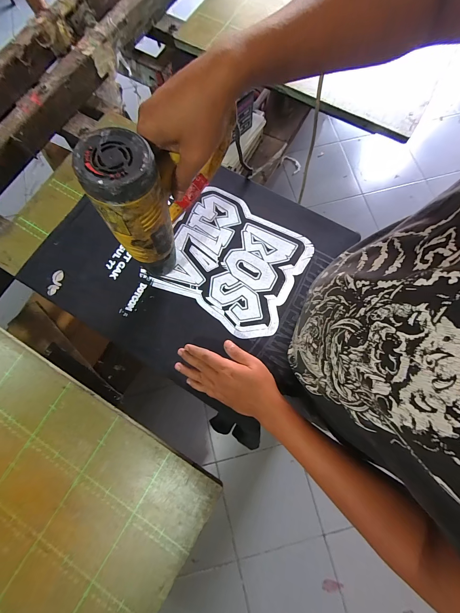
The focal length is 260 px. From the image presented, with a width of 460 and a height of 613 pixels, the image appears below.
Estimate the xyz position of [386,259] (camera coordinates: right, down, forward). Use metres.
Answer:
(0.165, -0.049, 0.268)

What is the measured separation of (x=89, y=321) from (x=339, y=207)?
1511 millimetres

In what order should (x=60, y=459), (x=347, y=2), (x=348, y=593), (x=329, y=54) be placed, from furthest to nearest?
(x=348, y=593), (x=60, y=459), (x=329, y=54), (x=347, y=2)

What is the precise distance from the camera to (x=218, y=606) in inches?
41.79

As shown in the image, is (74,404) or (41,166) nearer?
(74,404)

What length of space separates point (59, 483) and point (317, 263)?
0.554 m

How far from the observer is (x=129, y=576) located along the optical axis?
36.6 centimetres

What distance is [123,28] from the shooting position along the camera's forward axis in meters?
0.569

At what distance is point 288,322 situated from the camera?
0.443m

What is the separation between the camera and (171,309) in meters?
0.457

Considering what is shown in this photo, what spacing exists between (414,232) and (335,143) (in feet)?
5.661

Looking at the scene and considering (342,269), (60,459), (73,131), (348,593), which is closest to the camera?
(342,269)

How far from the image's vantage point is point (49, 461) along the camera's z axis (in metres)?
0.400

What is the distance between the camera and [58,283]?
0.467 meters

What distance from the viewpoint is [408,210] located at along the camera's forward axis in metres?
1.490

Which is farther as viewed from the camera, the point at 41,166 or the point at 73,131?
the point at 41,166

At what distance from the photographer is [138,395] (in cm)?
108.3

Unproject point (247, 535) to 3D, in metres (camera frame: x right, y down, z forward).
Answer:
(0.085, 1.077, 1.201)

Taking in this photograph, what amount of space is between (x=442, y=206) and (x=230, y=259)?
1.006 ft

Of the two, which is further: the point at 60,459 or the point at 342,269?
the point at 60,459

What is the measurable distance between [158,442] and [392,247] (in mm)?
425

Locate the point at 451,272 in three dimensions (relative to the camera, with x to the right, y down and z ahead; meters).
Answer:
(0.159, -0.024, 0.183)

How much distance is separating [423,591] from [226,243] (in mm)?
499
